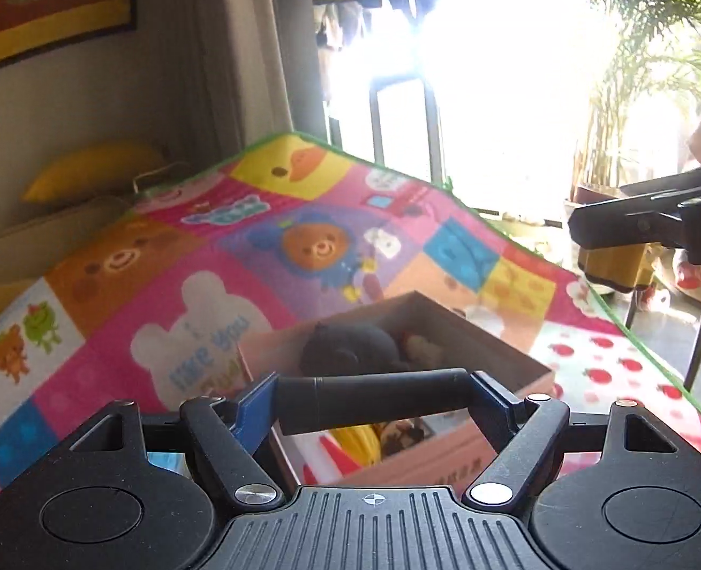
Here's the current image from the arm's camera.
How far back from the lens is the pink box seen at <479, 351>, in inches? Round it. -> 13 inches
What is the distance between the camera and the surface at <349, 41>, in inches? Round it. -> 90 inches
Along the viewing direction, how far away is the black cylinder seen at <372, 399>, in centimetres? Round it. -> 13 centimetres
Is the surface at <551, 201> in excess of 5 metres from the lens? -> no
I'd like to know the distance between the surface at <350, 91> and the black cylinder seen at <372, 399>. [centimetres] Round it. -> 354 centimetres
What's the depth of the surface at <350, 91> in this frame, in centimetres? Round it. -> 322 centimetres
